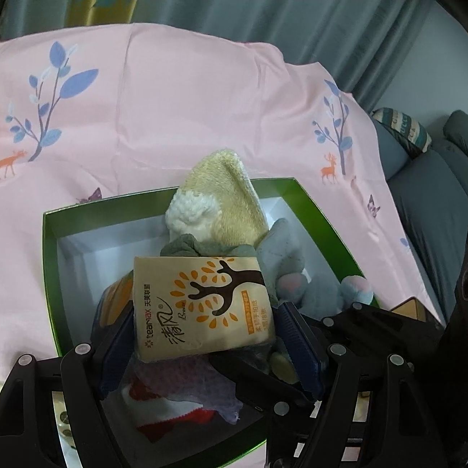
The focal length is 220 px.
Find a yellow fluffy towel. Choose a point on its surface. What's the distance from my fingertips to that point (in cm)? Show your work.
Where the fingertips would meet: pixel (210, 303), depth ≈ 13.1 cm
Yellow fluffy towel: pixel (216, 203), depth ≈ 19.3 cm
Ahead = object depth - fingertip depth = 19.3 - 13.1 = 6.2 cm
Right of the fingertips ≈ 0.5 cm
Down from the fingertips ≈ -7.2 cm
Straight-line distance = √(ahead² + right² + down²) = √(6.2² + 0.5² + (-7.2)²) = 9.5 cm
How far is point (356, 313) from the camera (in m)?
0.109
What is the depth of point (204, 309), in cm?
10.1
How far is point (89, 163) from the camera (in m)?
0.253
